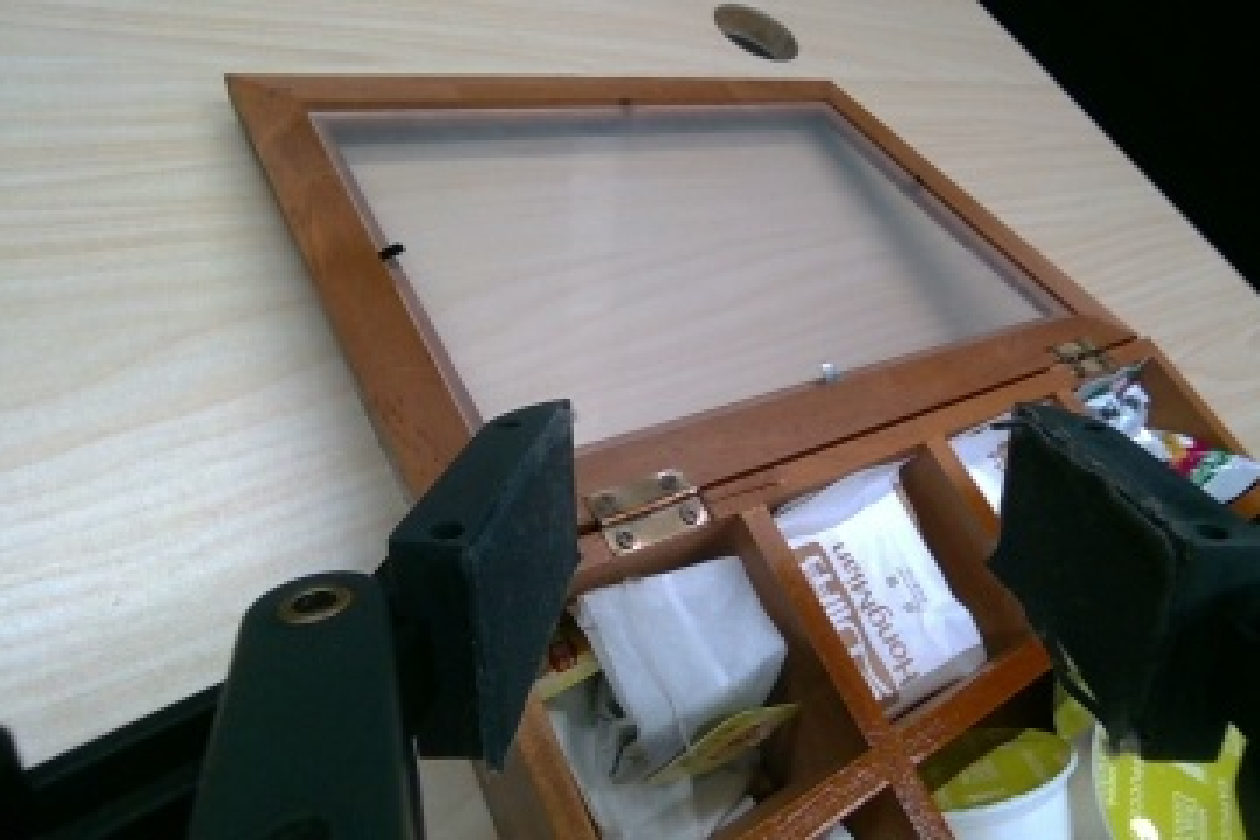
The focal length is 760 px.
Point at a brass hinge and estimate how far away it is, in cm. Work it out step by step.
Pixel: (652, 509)
Endpoints: (602, 526), (694, 492)
Span in pixels = sqrt((694 - 602)**2 + (526 - 492)**2) = 98 px
Physical span ~ 2.2 cm
Depth = focal length * physical span / span in pixels = 760 * 2.2 / 98 = 17.1 cm
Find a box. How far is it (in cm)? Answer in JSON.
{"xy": [680, 253], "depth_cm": 28.7}
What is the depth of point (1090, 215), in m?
0.44
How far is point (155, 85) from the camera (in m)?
0.24
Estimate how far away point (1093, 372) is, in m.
0.26
